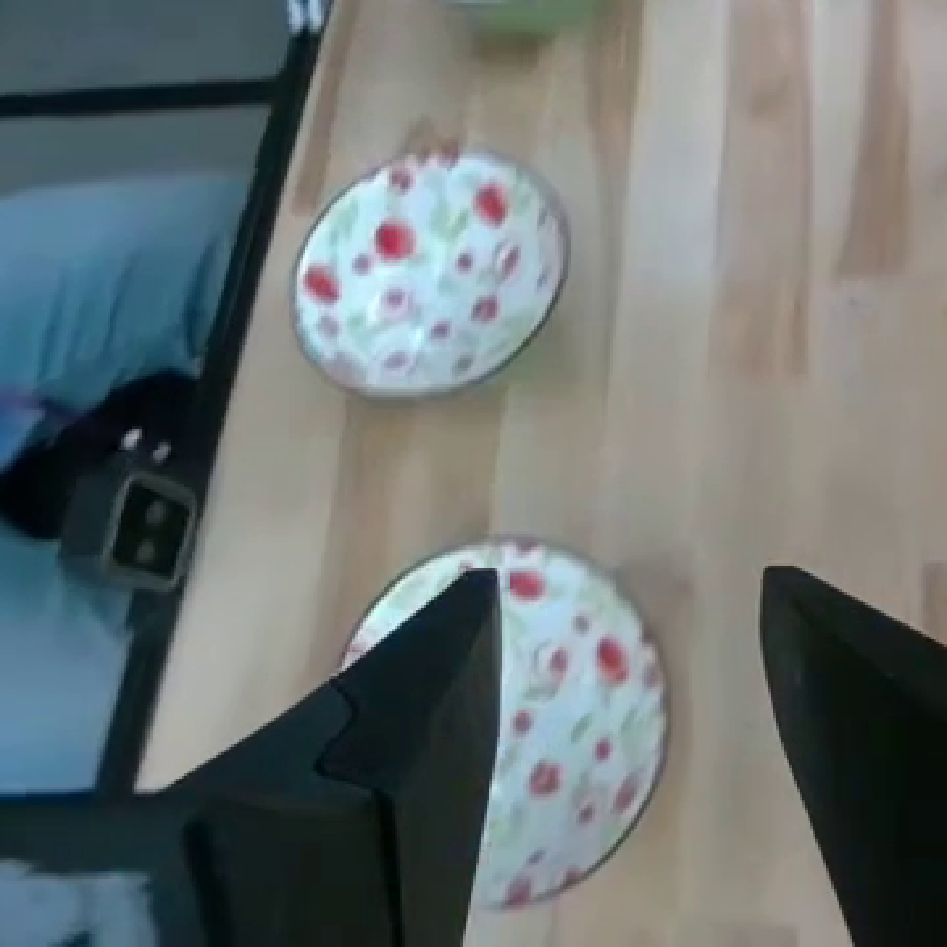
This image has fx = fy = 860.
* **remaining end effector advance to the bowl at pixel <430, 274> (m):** 0.319
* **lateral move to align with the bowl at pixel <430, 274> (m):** left 0.078
